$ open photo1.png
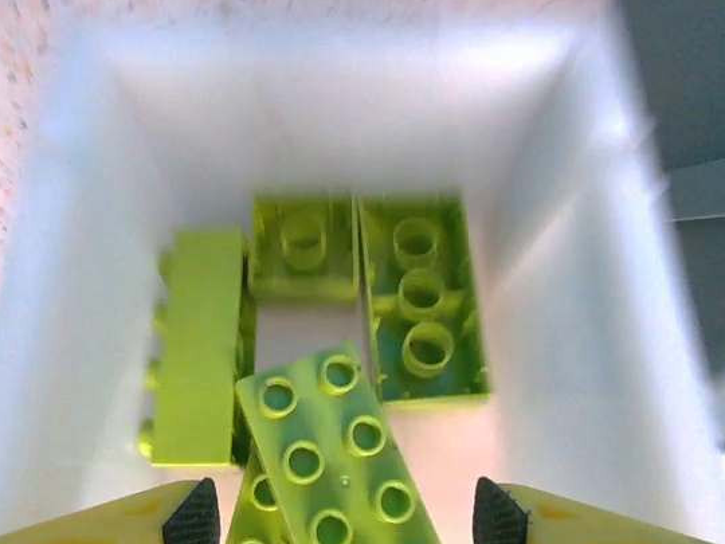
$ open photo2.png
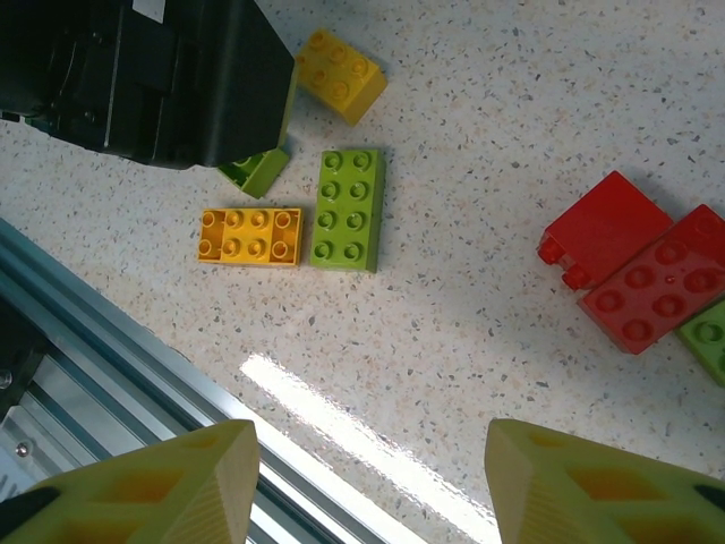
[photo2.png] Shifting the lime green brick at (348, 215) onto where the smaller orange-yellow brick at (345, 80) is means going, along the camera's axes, 0.2 centimeters to the left, 7.6 centimeters up and 1.4 centimeters forward.
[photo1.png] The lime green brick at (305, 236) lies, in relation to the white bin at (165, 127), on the right side of it in the image.
